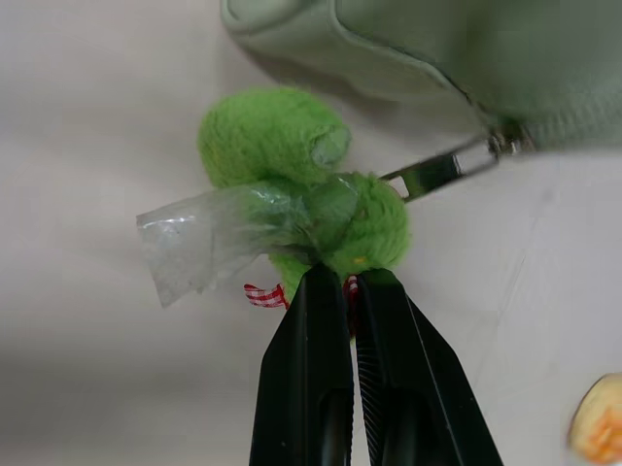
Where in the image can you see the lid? I don't see any lid in this image.
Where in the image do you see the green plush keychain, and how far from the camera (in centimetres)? (321, 189), 9.2 centimetres
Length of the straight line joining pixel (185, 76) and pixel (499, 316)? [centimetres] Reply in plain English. The Euclidean distance from pixel (185, 76) to pixel (499, 316) measures 23.1 centimetres.
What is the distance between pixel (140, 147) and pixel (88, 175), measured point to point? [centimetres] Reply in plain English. The distance of pixel (140, 147) from pixel (88, 175) is about 1.8 centimetres.
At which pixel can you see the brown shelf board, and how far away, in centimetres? I don't see any brown shelf board in this image.
